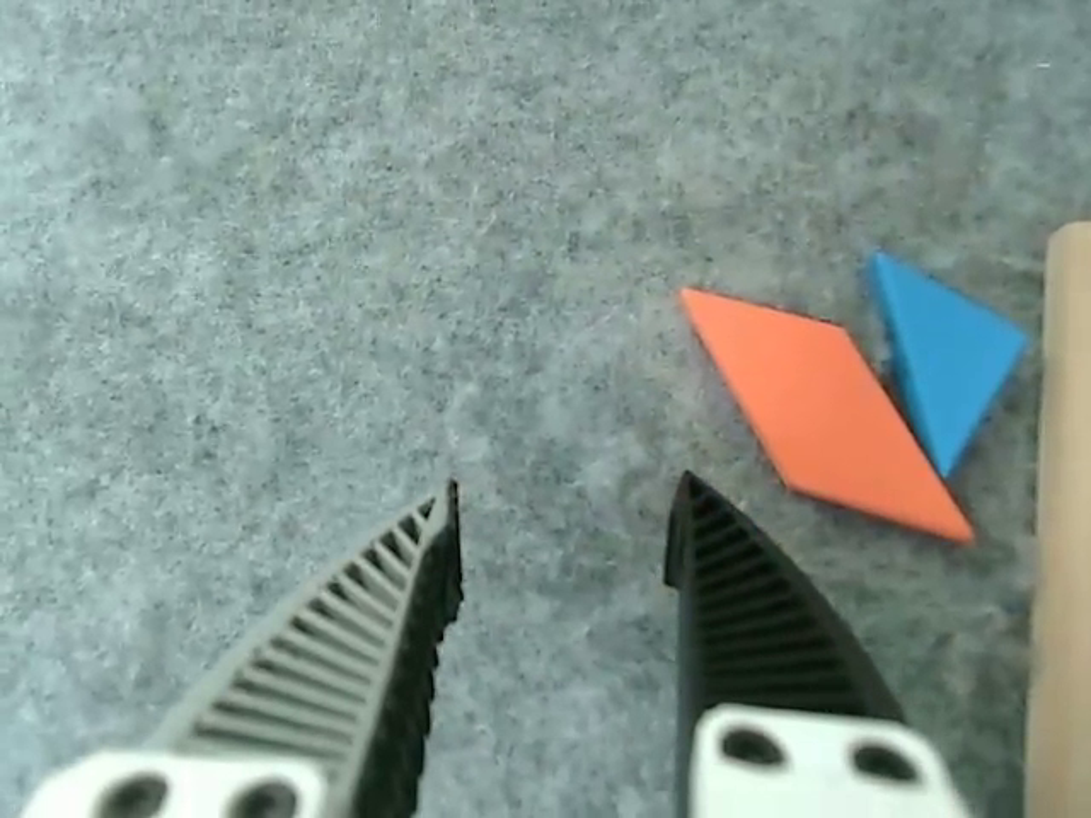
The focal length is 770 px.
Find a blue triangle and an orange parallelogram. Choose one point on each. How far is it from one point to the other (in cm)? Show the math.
Blue triangle: pixel (957, 350), depth ≈ 15.6 cm
Orange parallelogram: pixel (836, 438), depth ≈ 15.7 cm
Offset in the image plane ≈ 3.0 cm
Depth offset = 15.7 - 15.6 = 0.1 cm
Total distance = sqrt(offset in the image plane^2 + depth offset^2) = sqrt(3.0^2 + 0.1^2) = 3.0 cm
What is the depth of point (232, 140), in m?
0.203
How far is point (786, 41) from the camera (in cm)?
18.7
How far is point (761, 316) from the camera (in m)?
0.166
